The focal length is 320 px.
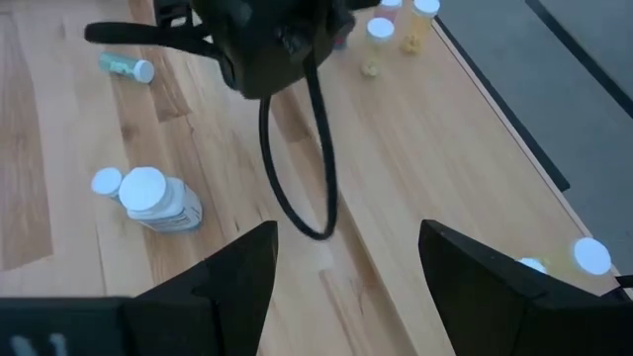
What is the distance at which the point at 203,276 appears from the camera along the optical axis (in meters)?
0.067

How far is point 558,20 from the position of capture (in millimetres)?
1620

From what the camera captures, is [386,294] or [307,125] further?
[307,125]

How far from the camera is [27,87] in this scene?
0.398 m

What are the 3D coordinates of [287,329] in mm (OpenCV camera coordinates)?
(-33, 143, 305)

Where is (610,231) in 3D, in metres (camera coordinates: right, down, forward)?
(1.084, 0.196, 1.198)

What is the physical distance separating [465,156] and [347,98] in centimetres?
13.8

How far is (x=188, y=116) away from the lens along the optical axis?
391mm

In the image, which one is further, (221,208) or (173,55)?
(173,55)

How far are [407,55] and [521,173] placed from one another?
0.181 meters

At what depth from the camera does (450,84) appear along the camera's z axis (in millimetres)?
364

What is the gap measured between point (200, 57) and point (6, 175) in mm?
256

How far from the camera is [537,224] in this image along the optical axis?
30.5 centimetres

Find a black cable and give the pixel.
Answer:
(327, 159)

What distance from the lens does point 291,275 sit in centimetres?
32.5

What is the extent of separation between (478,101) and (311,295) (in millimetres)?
276

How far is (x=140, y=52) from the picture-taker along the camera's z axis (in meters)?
0.426

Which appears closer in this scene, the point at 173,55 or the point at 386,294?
the point at 386,294
